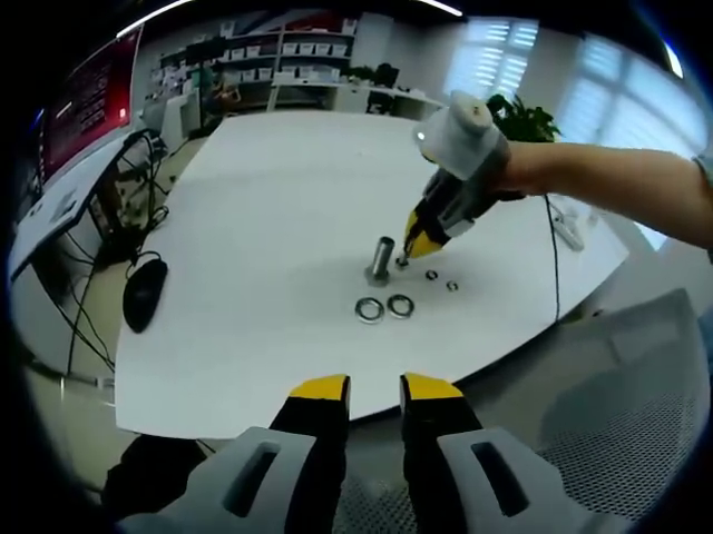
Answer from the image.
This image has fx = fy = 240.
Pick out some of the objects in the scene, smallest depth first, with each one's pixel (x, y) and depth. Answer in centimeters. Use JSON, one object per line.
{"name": "metal bolt", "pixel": [375, 274], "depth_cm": 31.2}
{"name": "white desk", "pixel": [270, 234], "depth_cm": 34.6}
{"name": "green potted plant", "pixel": [517, 121], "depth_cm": 68.5}
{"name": "white desk", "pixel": [342, 97], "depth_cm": 243.5}

